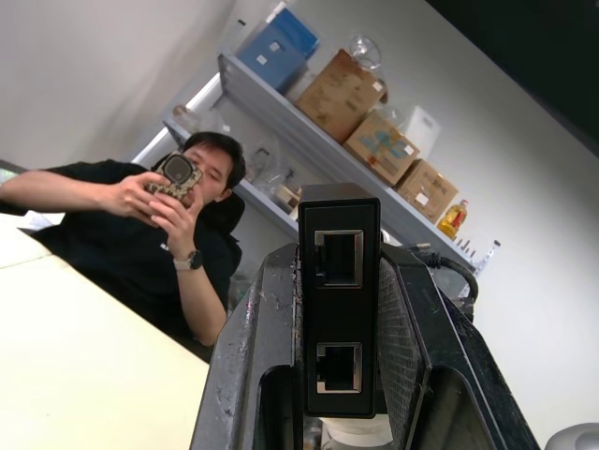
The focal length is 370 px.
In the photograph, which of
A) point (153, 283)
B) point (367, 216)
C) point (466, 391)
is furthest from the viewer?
point (153, 283)

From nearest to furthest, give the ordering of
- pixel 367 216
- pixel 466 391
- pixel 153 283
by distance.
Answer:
pixel 466 391 → pixel 367 216 → pixel 153 283

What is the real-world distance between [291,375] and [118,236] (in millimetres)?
931

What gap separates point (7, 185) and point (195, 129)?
2.599 ft

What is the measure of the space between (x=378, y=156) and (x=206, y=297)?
92.7 centimetres

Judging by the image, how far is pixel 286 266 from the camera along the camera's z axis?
0.280 feet

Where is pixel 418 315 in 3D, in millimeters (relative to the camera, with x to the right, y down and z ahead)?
(21, 16, 67)

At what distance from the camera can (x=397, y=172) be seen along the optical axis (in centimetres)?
148.1

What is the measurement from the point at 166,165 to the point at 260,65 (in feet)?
2.746

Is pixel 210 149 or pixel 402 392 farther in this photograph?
pixel 210 149

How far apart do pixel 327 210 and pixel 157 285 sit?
2.954 feet

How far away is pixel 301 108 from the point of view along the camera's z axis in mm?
1464

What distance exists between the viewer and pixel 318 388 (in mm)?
97

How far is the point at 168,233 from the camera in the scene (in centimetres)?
73.9

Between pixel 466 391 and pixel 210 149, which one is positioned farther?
pixel 210 149

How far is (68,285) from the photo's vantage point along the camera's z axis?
0.558 metres

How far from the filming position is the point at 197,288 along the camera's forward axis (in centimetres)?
83.5

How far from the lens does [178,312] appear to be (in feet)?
3.033

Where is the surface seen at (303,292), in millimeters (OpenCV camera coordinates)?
(1, 16, 91)

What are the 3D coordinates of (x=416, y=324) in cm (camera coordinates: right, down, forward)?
(2.0, 1.7, 6.5)

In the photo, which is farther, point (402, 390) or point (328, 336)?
point (328, 336)

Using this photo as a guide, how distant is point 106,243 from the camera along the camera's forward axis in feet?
2.855
